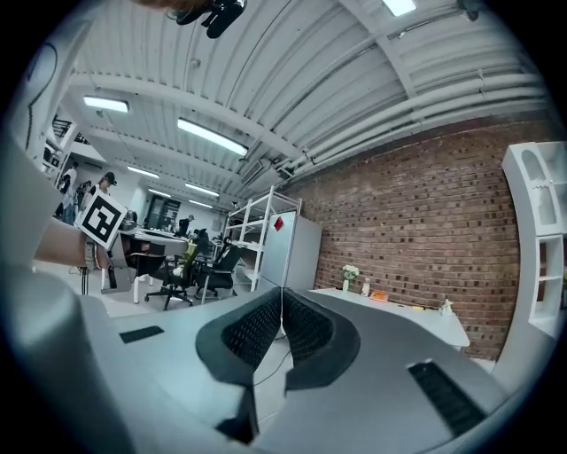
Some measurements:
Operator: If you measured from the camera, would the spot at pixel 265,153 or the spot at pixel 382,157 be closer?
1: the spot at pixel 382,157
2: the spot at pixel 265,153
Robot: 1: the spot at pixel 382,157
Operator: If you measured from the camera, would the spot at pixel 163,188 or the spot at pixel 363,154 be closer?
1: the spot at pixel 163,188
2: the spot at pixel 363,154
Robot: 2: the spot at pixel 363,154
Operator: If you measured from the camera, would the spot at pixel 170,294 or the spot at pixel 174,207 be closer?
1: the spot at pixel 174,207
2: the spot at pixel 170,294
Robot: 2: the spot at pixel 170,294
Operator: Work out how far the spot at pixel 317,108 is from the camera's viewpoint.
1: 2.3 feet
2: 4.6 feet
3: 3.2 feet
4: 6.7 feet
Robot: 2: 4.6 feet
